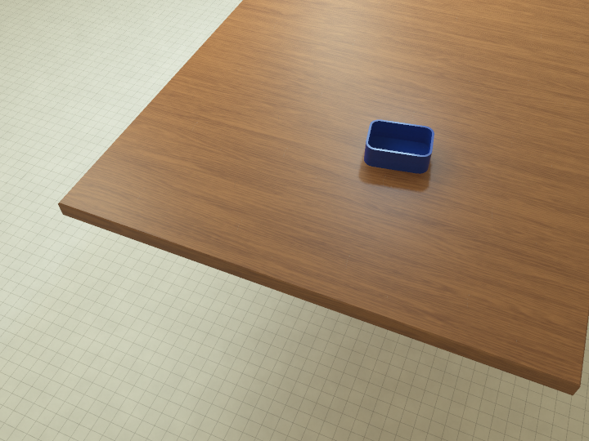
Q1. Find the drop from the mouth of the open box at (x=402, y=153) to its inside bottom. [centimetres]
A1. 3cm

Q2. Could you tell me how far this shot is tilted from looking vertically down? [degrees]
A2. 40°

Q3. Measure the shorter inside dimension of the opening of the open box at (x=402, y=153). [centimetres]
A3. 7cm

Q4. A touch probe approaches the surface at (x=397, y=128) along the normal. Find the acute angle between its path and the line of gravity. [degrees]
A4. 90°

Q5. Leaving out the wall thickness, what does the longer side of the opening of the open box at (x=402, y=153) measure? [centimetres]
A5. 10cm

